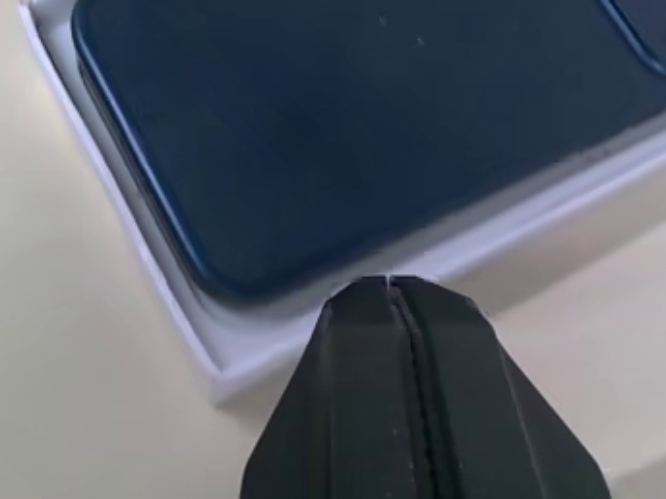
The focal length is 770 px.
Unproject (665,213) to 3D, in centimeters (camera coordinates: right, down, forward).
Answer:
(8.1, -0.9, 18.8)

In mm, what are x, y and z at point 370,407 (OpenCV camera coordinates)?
(3, 14, 67)

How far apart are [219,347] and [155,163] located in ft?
0.122

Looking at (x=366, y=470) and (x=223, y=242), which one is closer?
(x=366, y=470)

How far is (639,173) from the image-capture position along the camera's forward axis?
0.590 feet

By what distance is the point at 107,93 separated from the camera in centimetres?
15.0

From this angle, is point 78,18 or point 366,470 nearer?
point 366,470

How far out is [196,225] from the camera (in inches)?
5.64

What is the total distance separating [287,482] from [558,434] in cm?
2.5

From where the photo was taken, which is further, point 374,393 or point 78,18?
point 78,18

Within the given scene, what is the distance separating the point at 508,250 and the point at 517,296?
1.1 centimetres

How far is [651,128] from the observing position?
0.180 meters

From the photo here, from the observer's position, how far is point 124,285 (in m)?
0.148

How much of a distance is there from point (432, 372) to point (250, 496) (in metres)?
0.020

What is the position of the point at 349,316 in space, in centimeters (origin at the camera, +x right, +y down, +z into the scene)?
(0.2, 0.7, 8.1)

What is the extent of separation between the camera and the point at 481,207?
0.161 m

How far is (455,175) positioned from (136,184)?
64 mm

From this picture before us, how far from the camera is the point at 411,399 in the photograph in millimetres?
69

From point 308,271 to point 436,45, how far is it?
0.061m

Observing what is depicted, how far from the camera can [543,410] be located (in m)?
0.071

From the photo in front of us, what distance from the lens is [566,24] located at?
18.0 centimetres
